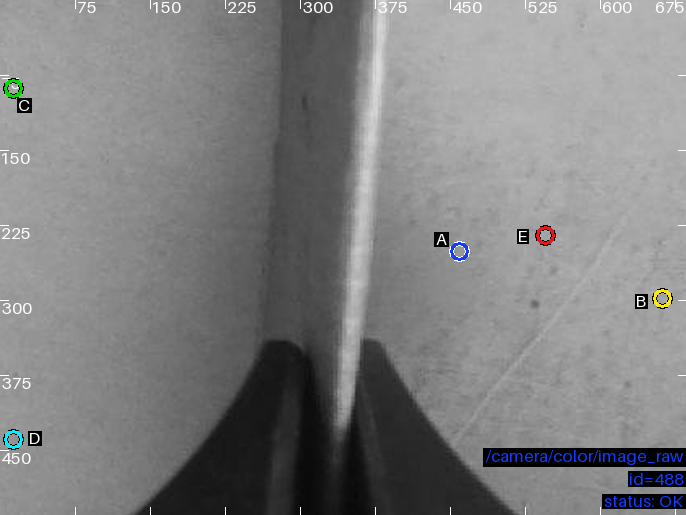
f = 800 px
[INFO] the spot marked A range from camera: 0.196 m.
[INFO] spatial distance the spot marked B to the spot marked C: 0.161 m.
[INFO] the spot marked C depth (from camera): 0.178 m.
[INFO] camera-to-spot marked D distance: 0.193 m.
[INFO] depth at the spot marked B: 0.200 m.
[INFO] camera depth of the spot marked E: 0.196 m.
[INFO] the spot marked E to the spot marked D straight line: 0.136 m.
